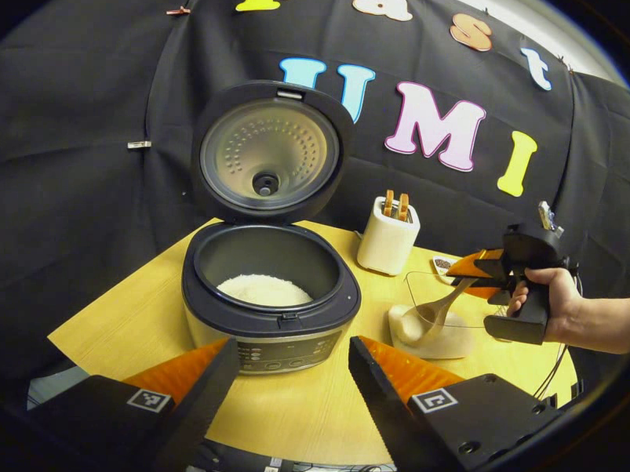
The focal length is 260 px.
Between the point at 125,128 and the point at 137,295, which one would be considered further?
the point at 125,128

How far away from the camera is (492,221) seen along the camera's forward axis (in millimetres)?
818

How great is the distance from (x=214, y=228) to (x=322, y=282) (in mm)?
193

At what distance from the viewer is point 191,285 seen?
0.252 metres

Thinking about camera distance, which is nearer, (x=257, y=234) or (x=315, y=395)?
(x=315, y=395)

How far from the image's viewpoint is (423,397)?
0.070 metres

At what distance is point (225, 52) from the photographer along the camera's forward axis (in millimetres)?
642

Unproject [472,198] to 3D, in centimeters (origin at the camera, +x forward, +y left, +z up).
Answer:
(80.1, -59.6, 15.1)

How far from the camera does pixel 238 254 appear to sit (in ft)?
1.302

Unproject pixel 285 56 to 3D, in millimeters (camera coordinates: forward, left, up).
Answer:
(665, 85, 714)

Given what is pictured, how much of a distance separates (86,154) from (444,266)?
1199 millimetres

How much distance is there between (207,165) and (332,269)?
9.74 inches

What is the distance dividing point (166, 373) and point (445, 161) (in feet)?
3.084

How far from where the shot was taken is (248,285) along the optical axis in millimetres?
393

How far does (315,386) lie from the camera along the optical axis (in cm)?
29.3

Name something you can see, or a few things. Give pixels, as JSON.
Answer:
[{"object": "spoon", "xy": [431, 317]}, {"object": "pale wooden table", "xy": [294, 419]}]

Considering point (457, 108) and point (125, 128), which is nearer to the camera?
point (125, 128)

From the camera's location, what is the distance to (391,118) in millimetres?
737
